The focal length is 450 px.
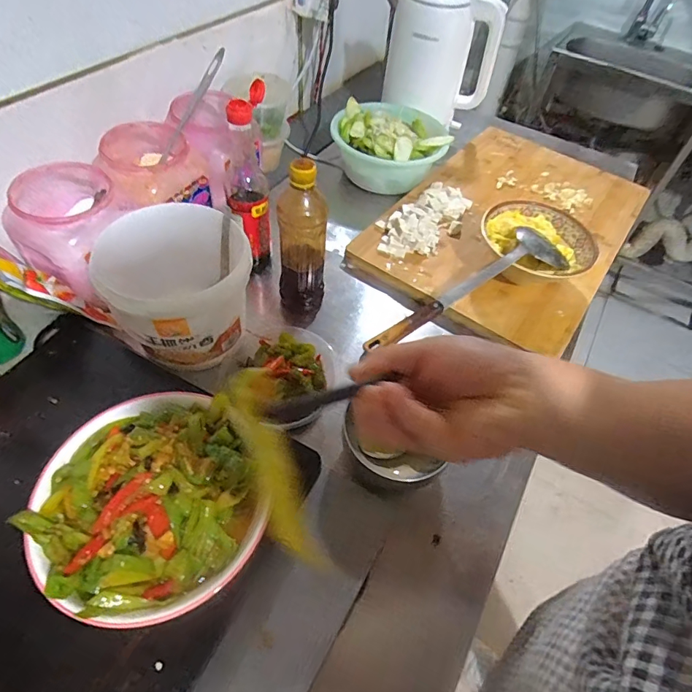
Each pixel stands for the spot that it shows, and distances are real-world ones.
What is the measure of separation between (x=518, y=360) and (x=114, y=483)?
0.333 metres

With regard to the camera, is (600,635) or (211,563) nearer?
(600,635)

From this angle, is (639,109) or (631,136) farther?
(631,136)

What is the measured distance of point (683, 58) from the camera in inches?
62.52

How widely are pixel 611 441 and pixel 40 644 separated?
432mm

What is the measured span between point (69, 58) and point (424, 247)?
0.895m

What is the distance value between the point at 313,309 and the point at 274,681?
438mm

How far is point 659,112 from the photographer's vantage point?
142.5 centimetres

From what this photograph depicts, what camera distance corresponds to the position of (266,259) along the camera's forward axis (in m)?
0.713

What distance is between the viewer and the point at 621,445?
27.2 centimetres

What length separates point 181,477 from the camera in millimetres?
377

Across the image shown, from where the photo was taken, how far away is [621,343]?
1.737 metres

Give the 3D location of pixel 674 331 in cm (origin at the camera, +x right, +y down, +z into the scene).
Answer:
(127.1, -5.5, 172.9)

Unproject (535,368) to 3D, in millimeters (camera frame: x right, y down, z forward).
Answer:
(110, 13, 260)

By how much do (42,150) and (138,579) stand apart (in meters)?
0.576

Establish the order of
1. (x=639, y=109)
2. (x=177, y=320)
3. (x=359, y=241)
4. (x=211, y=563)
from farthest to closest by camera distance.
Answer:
(x=639, y=109), (x=359, y=241), (x=177, y=320), (x=211, y=563)

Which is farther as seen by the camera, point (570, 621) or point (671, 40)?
point (671, 40)

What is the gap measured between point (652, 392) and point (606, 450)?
0.071 meters

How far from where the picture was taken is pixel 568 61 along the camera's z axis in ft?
4.442

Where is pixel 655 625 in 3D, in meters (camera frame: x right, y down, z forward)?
(0.154, 0.139, 0.222)

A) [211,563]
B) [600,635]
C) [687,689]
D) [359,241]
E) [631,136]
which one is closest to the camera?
[687,689]

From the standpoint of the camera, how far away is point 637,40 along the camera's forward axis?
1.526m

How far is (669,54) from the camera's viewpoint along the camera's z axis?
1.569 meters
